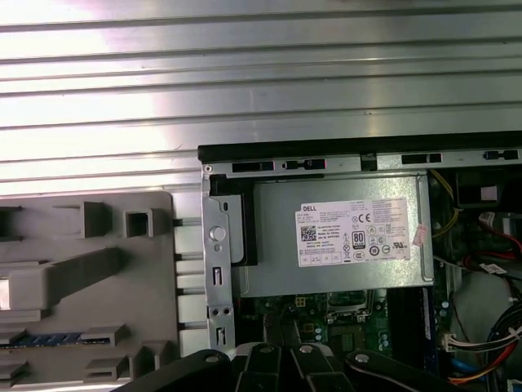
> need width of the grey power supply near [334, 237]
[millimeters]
Approx. 76 mm
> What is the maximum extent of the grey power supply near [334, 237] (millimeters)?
Approx. 109 mm
